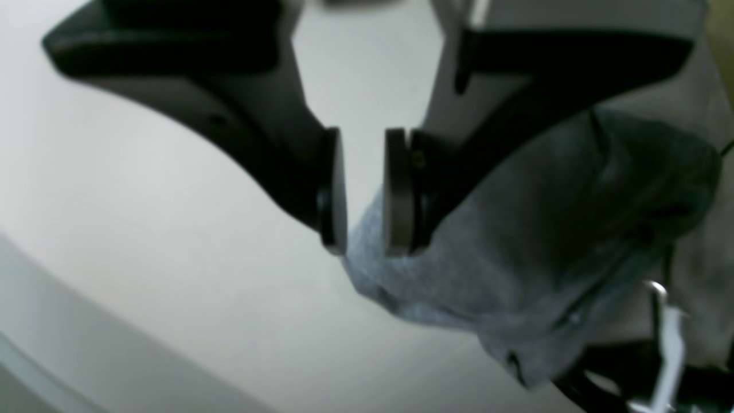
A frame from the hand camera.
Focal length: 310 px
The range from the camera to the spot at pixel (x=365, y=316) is 33.7cm.
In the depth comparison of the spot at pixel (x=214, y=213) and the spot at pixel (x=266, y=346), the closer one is the spot at pixel (x=214, y=213).
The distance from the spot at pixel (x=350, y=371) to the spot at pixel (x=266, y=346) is 10.4cm.
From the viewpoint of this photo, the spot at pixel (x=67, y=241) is 28.5cm away.
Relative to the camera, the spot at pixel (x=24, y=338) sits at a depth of 33.0cm.
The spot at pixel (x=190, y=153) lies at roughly 25.6cm from the camera.
